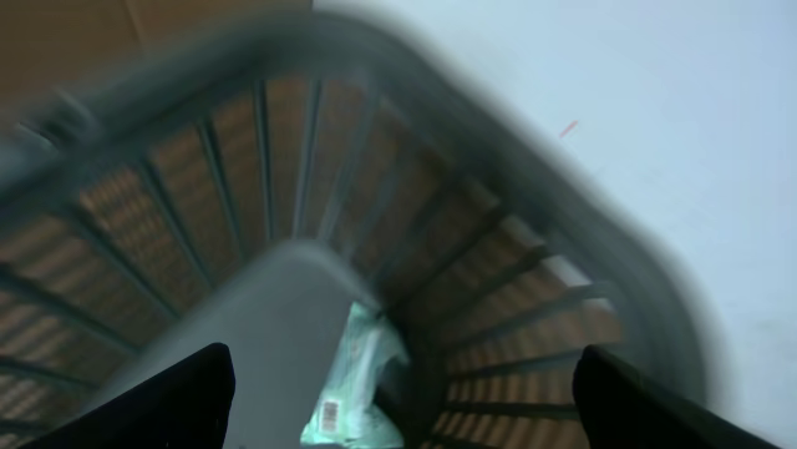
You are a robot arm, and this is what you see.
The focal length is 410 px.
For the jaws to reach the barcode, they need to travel 6 centimeters left, 23 centimeters down and 18 centimeters forward.
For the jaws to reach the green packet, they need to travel 4 centimeters left, 23 centimeters down and 16 centimeters forward.
